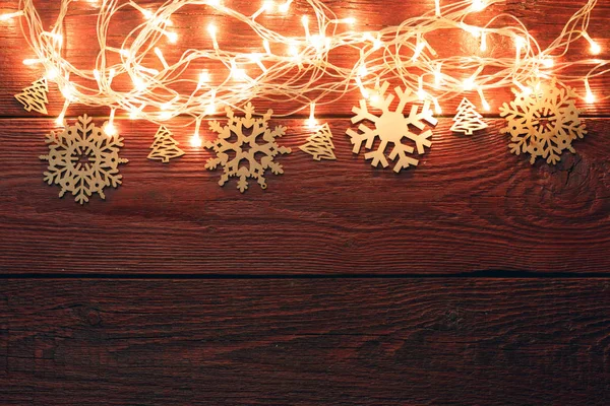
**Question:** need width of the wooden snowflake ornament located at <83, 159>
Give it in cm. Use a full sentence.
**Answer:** The span of the wooden snowflake ornament located at <83, 159> from edge to edge is 6.9 cm.

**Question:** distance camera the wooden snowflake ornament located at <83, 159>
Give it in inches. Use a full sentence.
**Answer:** Seen from the camera, the wooden snowflake ornament located at <83, 159> lies at a depth of 32.2 in.

